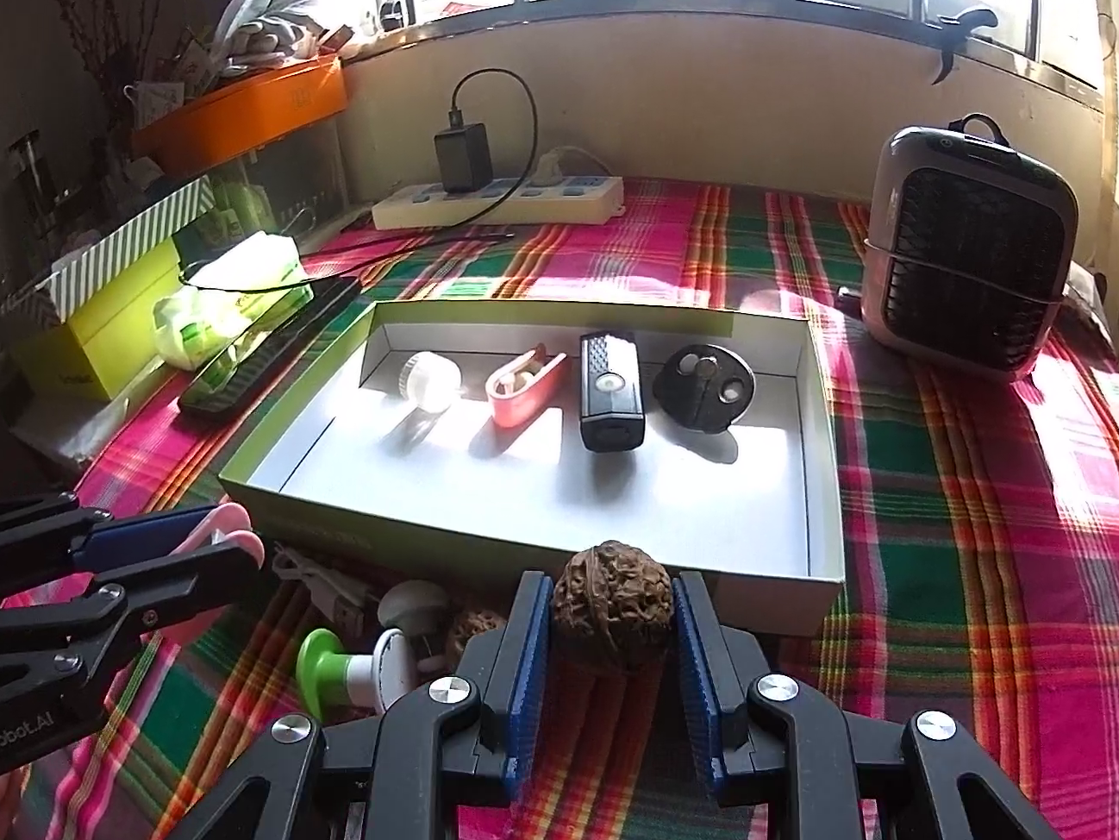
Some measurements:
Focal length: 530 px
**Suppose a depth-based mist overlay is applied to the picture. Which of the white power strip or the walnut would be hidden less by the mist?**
the walnut

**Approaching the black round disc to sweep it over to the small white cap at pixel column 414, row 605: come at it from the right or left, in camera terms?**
right

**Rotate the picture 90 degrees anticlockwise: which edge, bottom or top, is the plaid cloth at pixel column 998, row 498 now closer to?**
top

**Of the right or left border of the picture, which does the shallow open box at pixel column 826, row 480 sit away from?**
left

